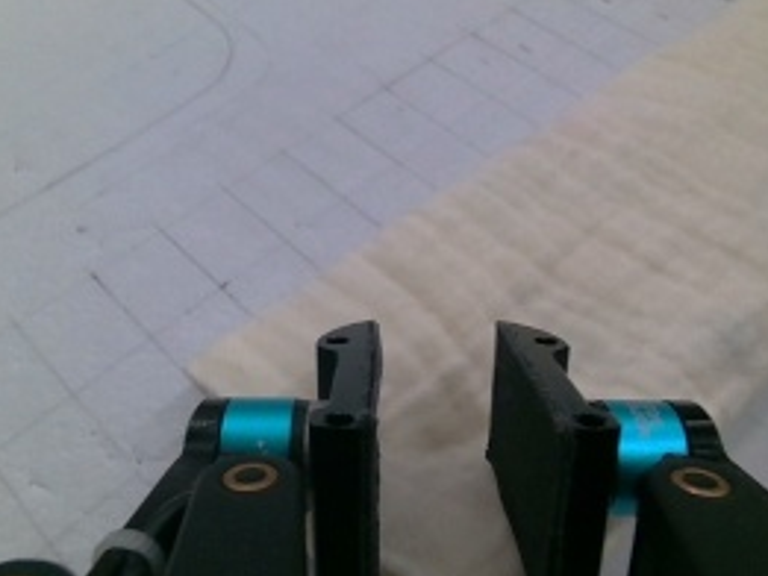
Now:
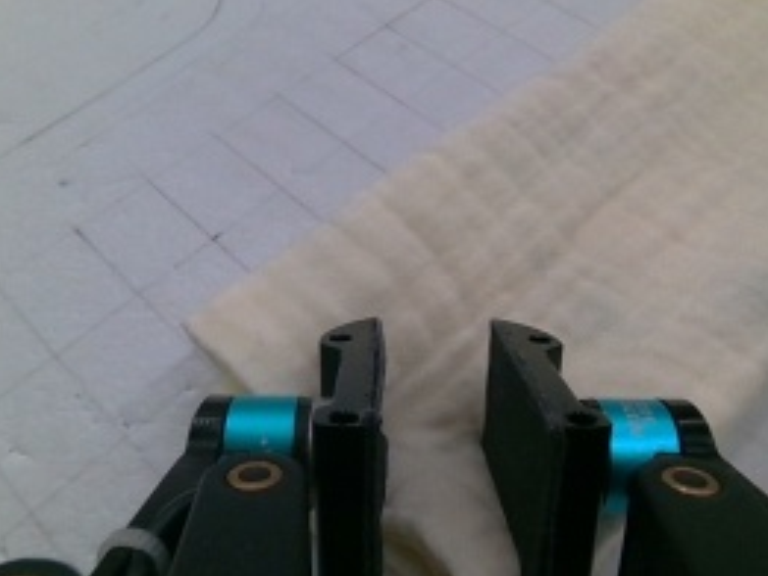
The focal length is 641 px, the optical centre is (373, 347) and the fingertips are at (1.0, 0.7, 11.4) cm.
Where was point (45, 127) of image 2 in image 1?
[64, 176]
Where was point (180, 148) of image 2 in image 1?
[192, 199]
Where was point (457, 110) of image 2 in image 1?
[448, 169]
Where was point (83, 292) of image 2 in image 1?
[99, 334]
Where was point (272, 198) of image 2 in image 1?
[276, 249]
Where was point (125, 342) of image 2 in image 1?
[138, 383]
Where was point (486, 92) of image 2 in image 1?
[475, 154]
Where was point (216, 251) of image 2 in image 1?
[223, 298]
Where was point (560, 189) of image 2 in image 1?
[537, 233]
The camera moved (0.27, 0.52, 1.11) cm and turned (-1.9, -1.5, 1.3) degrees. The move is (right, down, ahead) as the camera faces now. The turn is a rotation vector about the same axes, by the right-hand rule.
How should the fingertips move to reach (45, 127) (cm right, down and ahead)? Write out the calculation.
Same point in image 1: (64, 176)
Lens distortion: small
With the camera's turn undone = (64, 176) rotated by (1.9, 1.5, -1.3) degrees = (78, 162)
Disparity in y = 162 - 127 = 35 px
Pixels from centre = 162 - 347 = -185 px
Depth = (focal length · move down - pixels from centre · move ahead) / disparity = (641 · 0.52 - (-185) · 1.11) / 35 = (333.32 - (-205.35)) / 35 = 538.67 / 35 = 15.4 cm
Right of the camera = (x - centre x) · depth / focal length = (45 - 373) · 15.4 / 641 = -7.9 cm
Down from the camera = (y - centre y) · depth / focal length = (127 - 347) · 15.4 / 641 = -5.3 cm
Offset = (right, down, depth) - fingertips = (-7.9, -5.3, 15.4) - (1.0, 0.7, 11.4) = (-8.9, -6.0, 4.0) cm
Is that point where the fingertips would close? no
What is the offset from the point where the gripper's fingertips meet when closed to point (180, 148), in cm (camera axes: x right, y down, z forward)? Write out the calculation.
Same point in image 1: (192, 199)
Lens distortion: small
With the camera's turn undone = (192, 199) rotated by (1.9, 1.5, -1.3) degrees = (205, 182)
Disparity in y = 182 - 148 = 34 px
Pixels from centre = 182 - 347 = -165 px
Depth = (focal length · move down - pixels from centre · move ahead) / disparity = (641 · 0.52 - (-165) · 1.11) / 34 = (333.32 - (-183.15)) / 34 = 516.47 / 34 = 15.2 cm
Right of the camera = (x - centre x) · depth / focal length = (180 - 373) · 15.2 / 641 = -4.6 cm
Down from the camera = (y - centre y) · depth / focal length = (148 - 347) · 15.2 / 641 = -4.7 cm
Offset = (right, down, depth) - fingertips = (-4.6, -4.7, 15.2) - (1.0, 0.7, 11.4) = (-5.6, -5.4, 3.8) cm
Is that point where the fingertips would close? no
